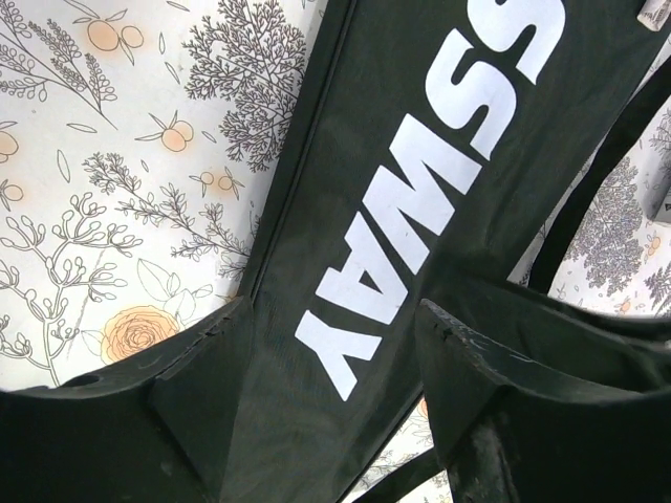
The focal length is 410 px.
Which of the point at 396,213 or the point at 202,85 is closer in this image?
the point at 202,85

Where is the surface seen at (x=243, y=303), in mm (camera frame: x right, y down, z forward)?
(-32, 17, 141)

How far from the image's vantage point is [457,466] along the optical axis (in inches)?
3.85

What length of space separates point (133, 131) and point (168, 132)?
0.048 ft

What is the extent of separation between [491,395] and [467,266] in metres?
0.19

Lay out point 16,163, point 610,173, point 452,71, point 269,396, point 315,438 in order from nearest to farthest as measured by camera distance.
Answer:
point 16,163 → point 452,71 → point 269,396 → point 315,438 → point 610,173

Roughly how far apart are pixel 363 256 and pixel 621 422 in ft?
0.62

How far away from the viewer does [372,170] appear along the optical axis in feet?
0.71

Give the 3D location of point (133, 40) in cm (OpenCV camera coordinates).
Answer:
(-8.6, -9.1, 17.1)

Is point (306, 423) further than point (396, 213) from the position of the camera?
Yes

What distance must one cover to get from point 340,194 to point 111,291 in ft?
0.41

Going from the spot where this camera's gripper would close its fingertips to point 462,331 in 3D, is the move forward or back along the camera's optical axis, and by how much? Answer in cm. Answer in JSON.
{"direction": "back", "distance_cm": 3.9}

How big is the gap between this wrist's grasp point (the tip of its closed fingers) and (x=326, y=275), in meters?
0.08

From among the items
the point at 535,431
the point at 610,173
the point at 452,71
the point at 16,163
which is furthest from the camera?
the point at 610,173

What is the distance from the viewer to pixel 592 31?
0.23m

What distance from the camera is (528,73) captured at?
0.23 meters

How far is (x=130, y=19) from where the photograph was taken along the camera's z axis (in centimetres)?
16.8

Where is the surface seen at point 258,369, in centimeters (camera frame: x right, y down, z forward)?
(-4.5, 6.6, 23.6)

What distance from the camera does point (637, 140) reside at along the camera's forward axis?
299 millimetres

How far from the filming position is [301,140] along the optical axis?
20.3 cm

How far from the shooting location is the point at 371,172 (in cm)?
21.5

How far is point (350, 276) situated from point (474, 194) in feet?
0.29

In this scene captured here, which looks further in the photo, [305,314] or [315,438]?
[315,438]

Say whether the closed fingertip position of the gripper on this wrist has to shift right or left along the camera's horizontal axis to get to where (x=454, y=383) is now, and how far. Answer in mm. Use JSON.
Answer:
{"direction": "right", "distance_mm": 31}

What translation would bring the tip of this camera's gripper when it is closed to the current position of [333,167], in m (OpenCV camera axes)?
(0.000, -0.064, 0.059)

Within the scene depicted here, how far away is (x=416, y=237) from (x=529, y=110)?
0.322 feet

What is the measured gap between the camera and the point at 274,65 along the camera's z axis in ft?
0.64
